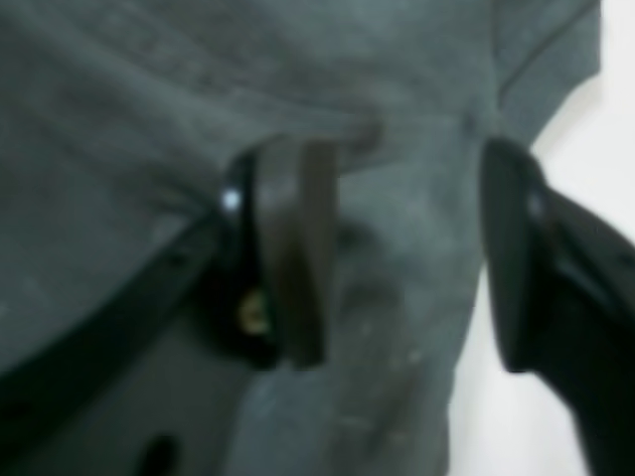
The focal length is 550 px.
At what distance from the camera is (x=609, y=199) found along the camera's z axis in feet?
0.523

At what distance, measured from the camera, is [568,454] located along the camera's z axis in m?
0.173

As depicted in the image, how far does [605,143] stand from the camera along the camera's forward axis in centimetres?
15.7

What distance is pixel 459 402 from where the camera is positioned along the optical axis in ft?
0.565

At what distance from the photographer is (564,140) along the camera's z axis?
157 mm

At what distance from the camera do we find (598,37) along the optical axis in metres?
0.144
